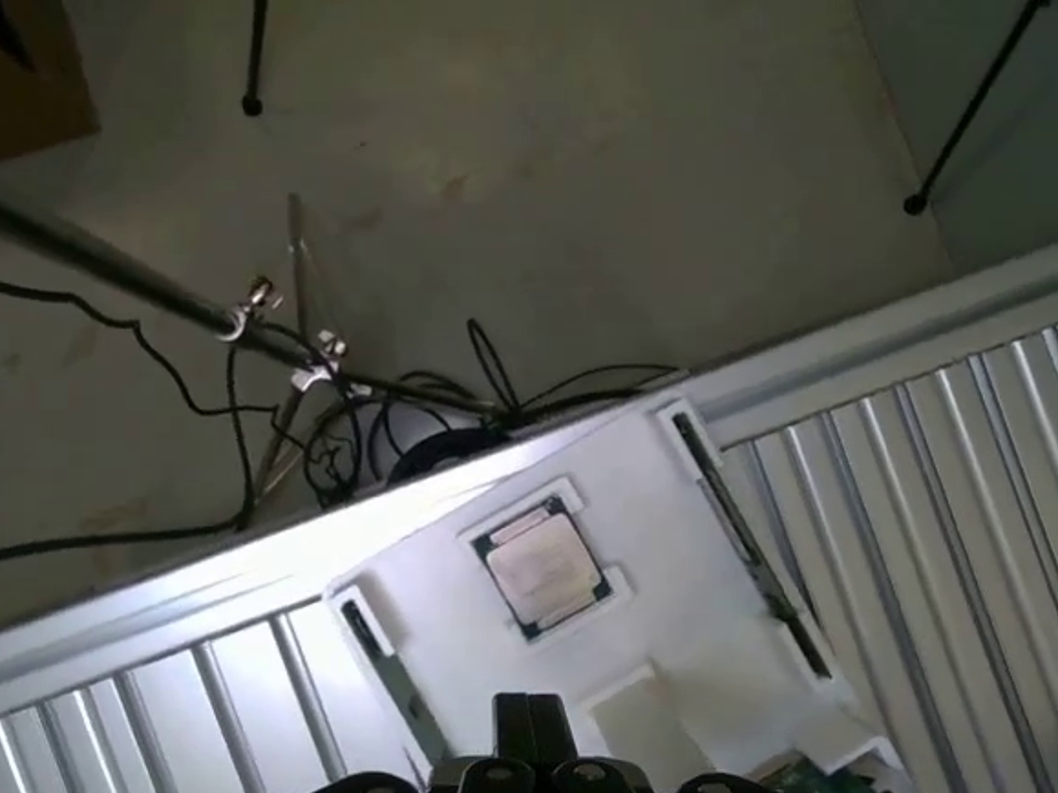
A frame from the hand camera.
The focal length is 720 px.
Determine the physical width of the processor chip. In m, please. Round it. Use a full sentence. A grasp on the processor chip requires a jaw opening of about 0.04 metres.
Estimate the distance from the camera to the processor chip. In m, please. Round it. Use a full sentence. From where the picture was taken, the processor chip is about 0.32 metres away.
